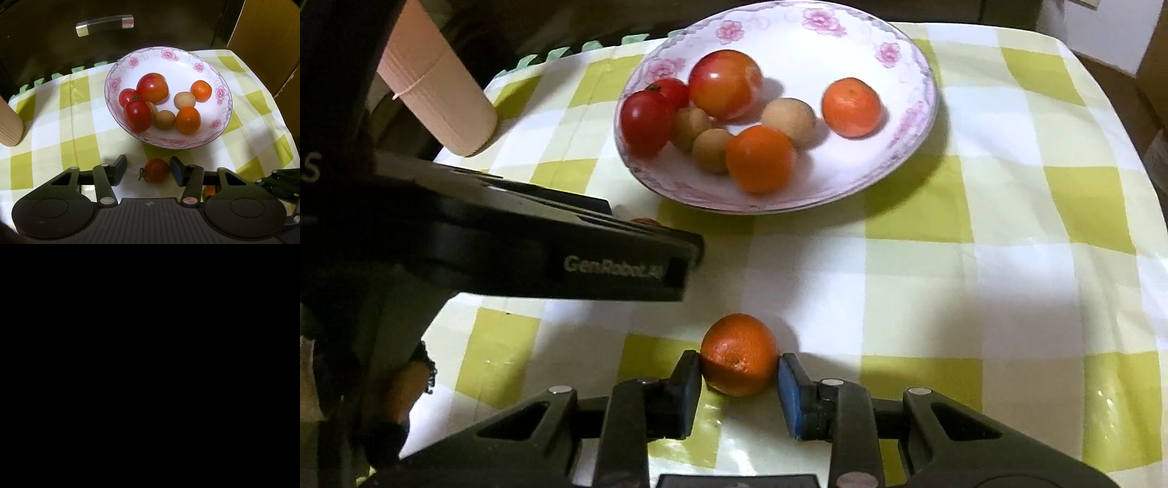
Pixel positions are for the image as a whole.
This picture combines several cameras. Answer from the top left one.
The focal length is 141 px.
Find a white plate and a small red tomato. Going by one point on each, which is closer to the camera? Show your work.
White plate: at (187, 62), depth ≈ 22.4 cm
Small red tomato: at (157, 170), depth ≈ 14.3 cm
Depths: 14.3 < 22.4
Answer: small red tomato
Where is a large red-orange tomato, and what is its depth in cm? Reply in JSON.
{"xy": [152, 88], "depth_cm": 16.9}
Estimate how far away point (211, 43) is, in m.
0.255
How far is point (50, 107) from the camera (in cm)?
18.8
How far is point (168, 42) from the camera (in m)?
0.239
